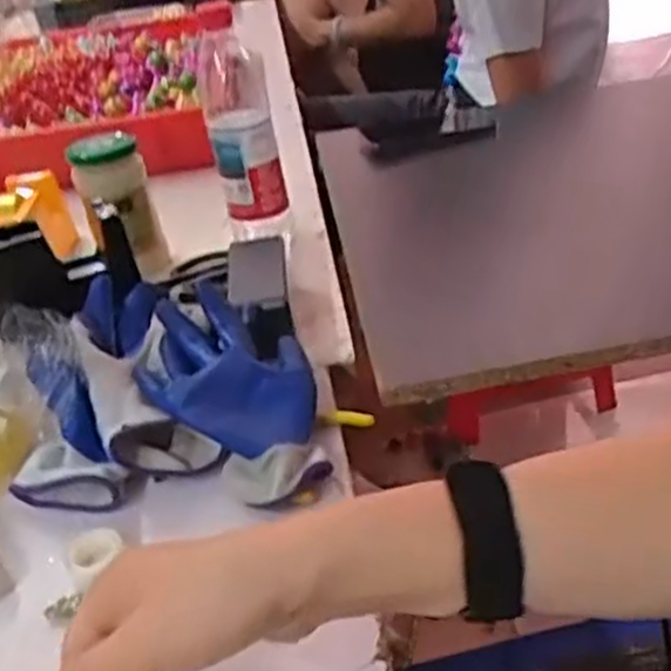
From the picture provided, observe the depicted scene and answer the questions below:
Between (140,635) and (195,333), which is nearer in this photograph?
(140,635)

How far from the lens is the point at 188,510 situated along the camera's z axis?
56.8 centimetres

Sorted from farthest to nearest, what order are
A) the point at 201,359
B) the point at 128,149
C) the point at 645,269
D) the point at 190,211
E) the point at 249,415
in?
the point at 645,269 > the point at 190,211 > the point at 128,149 > the point at 201,359 > the point at 249,415

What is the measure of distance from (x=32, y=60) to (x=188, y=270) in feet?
2.038

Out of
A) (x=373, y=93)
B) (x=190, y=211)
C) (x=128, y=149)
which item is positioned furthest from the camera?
(x=373, y=93)

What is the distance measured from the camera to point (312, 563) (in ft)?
1.135

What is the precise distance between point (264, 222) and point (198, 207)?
0.535ft

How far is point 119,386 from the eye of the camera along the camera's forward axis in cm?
62.8

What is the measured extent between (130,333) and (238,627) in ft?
1.272

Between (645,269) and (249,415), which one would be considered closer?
(249,415)

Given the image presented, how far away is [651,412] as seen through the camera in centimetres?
163.1

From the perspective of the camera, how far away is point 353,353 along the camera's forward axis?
70.0 cm

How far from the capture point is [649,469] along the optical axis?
34.7cm

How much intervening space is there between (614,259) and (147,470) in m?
1.078

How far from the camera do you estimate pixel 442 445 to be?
1.596 meters

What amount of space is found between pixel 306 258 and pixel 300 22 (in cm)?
112.1

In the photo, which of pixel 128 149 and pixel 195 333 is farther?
pixel 128 149

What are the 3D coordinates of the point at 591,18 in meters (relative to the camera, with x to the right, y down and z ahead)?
(0.389, -0.477, 1.336)

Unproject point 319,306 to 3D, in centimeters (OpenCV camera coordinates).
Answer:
(-1.3, -2.4, 78.6)

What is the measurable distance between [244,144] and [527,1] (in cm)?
60.4

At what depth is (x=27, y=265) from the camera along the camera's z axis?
696 millimetres

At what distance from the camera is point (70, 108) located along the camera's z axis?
3.649 ft

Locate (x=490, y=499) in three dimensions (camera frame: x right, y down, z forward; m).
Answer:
(0.063, 0.066, 0.347)
